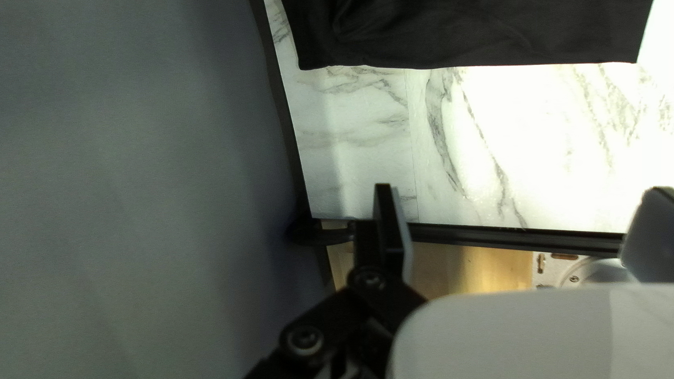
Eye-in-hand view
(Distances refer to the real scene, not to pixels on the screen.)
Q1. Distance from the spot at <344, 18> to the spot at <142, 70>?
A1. 8.3 in

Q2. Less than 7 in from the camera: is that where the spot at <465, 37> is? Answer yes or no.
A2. no

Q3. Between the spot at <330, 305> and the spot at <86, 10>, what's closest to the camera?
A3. the spot at <330, 305>

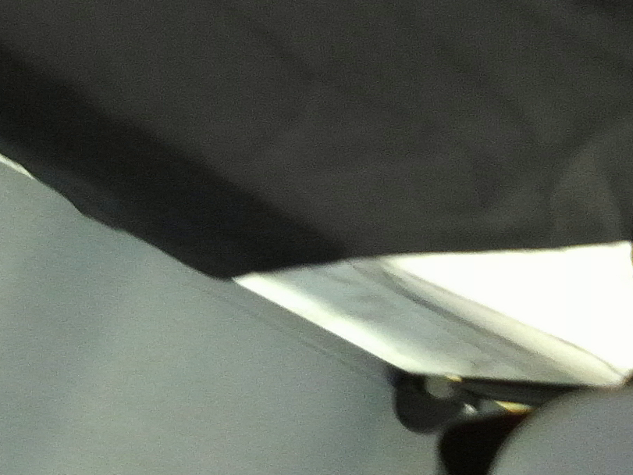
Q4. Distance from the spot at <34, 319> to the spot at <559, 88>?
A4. 18.9 in

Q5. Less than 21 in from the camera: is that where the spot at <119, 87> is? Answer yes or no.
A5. yes

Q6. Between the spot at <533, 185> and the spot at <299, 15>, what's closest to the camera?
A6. the spot at <299, 15>

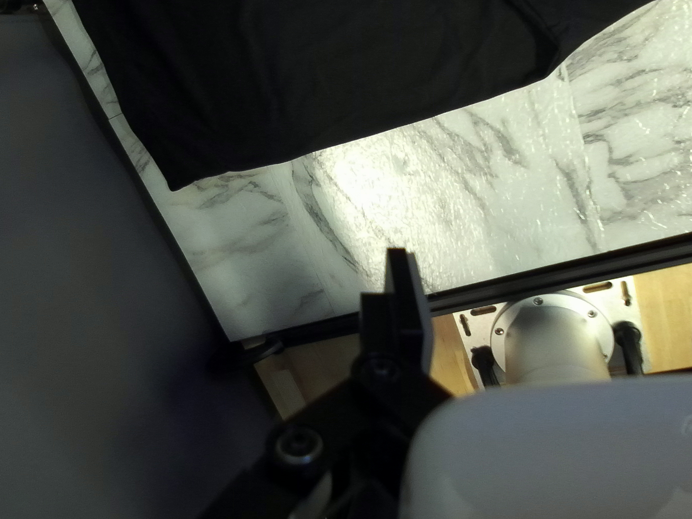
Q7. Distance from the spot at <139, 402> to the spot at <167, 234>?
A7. 8.0 in

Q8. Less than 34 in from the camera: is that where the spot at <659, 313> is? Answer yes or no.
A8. yes

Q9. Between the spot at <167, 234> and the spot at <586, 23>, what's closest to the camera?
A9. the spot at <586, 23>

